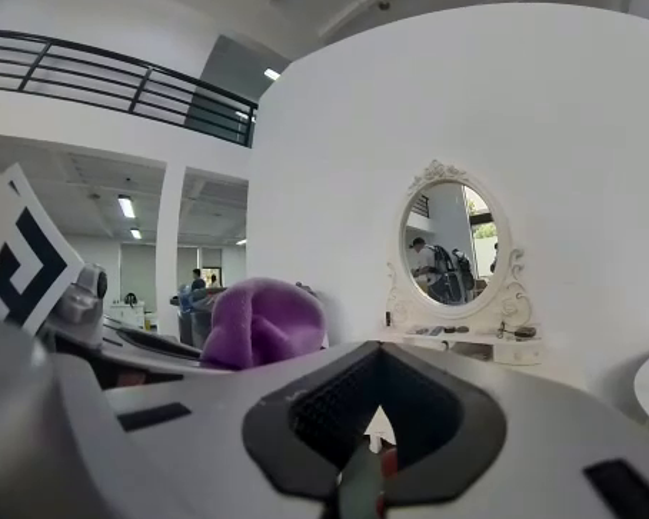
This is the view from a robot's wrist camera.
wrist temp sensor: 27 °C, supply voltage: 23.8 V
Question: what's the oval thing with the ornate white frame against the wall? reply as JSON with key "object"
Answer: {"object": "mirror"}

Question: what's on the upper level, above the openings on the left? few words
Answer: a black metal railing

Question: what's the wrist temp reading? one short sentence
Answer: The wrist temperature is 27 °C.

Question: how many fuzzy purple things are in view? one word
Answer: One

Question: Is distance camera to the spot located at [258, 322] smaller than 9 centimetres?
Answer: No.

